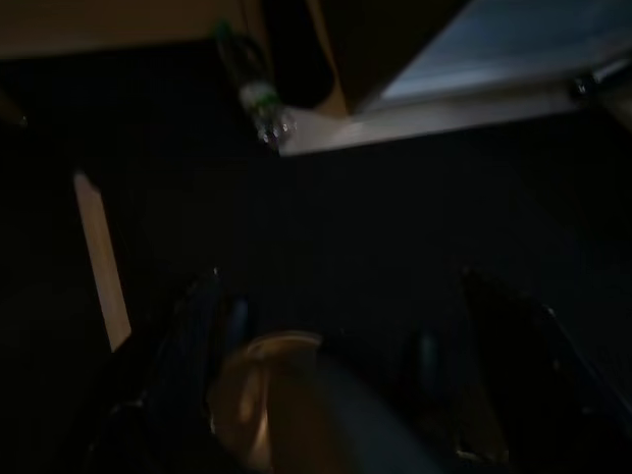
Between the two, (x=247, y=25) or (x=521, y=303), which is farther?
(x=247, y=25)

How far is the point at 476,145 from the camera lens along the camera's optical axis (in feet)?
2.726

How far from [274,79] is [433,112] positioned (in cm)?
31.4

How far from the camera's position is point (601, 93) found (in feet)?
2.737

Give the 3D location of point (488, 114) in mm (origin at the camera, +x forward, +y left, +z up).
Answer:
(837, -349, 247)

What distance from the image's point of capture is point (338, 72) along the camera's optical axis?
75.1 cm

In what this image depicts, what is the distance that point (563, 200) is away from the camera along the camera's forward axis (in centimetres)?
85.8

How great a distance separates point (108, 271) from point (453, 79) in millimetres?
651

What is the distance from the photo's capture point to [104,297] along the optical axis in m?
0.628

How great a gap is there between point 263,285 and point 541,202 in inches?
23.33

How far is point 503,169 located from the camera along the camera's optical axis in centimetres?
83.9

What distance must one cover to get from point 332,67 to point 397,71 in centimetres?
21.2

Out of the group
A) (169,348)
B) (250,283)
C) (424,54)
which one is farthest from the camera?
(250,283)

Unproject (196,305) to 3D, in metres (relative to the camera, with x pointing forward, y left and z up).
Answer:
(0.089, 0.026, -0.015)

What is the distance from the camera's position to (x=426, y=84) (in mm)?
704

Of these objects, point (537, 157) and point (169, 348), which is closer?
point (169, 348)

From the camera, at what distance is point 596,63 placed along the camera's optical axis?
2.616ft

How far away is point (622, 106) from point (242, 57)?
749mm

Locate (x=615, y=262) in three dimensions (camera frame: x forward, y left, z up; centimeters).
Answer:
(87.1, -63.2, -5.4)

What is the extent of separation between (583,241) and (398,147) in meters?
0.446

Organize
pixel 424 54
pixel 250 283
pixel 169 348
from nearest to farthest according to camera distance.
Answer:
pixel 169 348, pixel 424 54, pixel 250 283

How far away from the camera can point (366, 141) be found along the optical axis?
77.1cm
